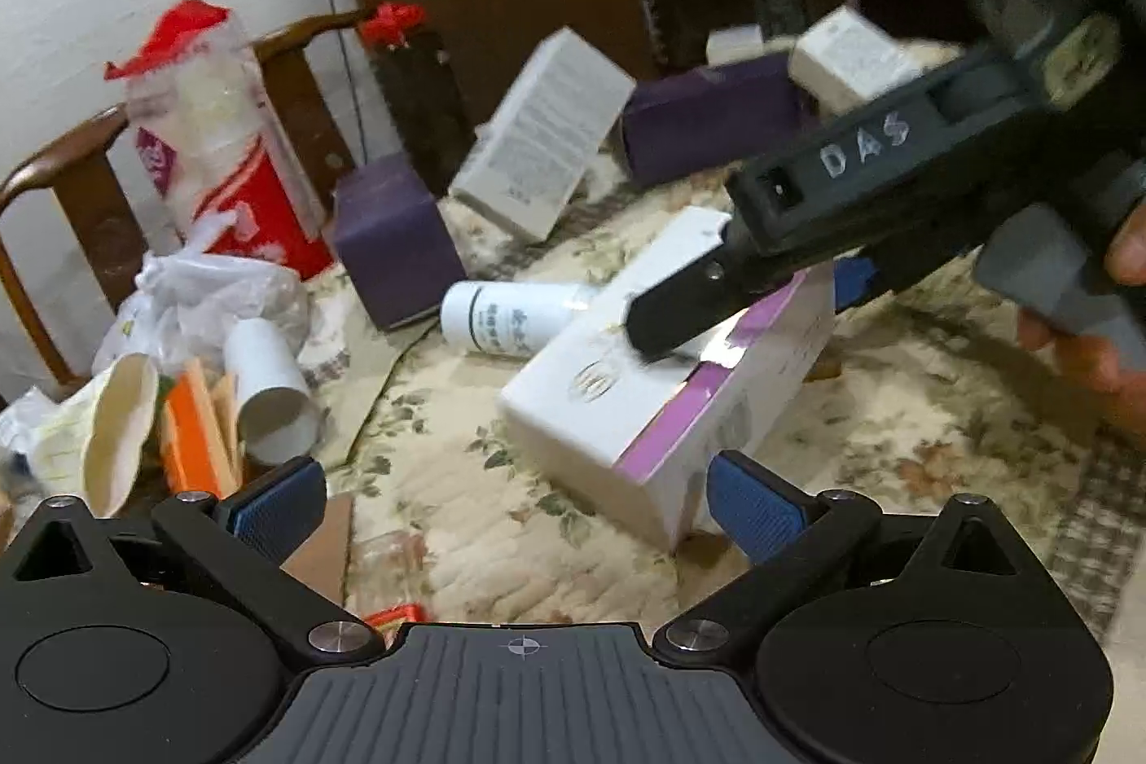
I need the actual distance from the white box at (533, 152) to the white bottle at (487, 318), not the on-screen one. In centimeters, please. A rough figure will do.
I'd say 12 cm.
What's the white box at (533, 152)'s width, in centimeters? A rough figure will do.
It measures about 6 cm.
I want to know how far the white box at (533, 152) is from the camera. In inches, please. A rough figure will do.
It's about 14 in away.
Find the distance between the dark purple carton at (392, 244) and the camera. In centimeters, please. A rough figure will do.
It's 30 cm away.
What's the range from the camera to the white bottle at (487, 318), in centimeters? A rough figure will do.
29 cm.
